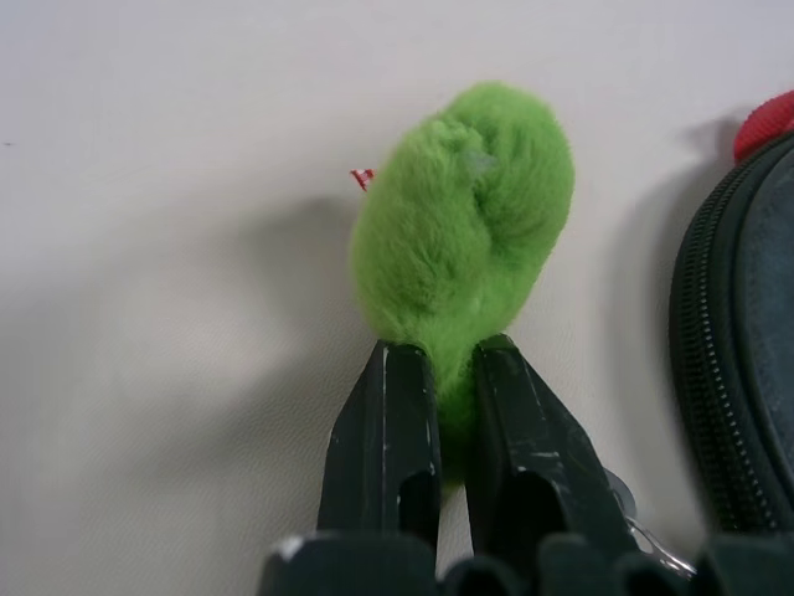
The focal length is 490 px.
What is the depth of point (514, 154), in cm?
7.6
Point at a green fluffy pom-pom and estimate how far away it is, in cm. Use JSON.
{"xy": [464, 211], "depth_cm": 7.6}
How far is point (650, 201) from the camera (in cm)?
13.7
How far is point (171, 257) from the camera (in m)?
0.12
